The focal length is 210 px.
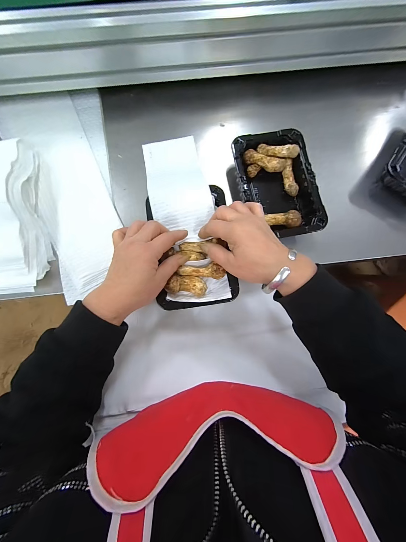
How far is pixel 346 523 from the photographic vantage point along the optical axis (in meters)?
0.127

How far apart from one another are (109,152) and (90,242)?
176 millimetres

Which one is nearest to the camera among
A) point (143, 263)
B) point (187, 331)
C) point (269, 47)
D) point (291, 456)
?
point (291, 456)

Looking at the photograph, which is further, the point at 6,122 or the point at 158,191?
the point at 6,122

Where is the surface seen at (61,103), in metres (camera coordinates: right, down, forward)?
(-0.273, -0.322, 0.405)

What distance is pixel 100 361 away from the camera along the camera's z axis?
286 mm

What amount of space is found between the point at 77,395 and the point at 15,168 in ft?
1.159

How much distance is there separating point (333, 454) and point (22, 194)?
0.496 m

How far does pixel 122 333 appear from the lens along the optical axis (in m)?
0.293

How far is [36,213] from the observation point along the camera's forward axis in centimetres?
35.9

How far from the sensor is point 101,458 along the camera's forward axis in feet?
0.572

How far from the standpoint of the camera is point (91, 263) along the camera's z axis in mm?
359

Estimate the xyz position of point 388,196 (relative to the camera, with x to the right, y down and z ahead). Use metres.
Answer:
(0.345, -0.138, 0.390)

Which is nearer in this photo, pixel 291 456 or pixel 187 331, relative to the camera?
pixel 291 456

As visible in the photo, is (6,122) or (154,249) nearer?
(154,249)

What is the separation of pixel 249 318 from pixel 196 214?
20.7cm

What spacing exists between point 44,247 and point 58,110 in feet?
0.894

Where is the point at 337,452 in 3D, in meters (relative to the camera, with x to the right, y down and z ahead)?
(0.106, 0.142, 0.165)

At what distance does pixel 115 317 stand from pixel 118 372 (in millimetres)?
118

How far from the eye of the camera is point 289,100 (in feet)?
1.537

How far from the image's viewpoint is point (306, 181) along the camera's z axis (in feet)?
1.173

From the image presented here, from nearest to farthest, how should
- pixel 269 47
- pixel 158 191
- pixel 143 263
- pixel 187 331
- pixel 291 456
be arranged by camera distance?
pixel 291 456 < pixel 143 263 < pixel 158 191 < pixel 187 331 < pixel 269 47

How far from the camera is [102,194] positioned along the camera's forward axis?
375mm
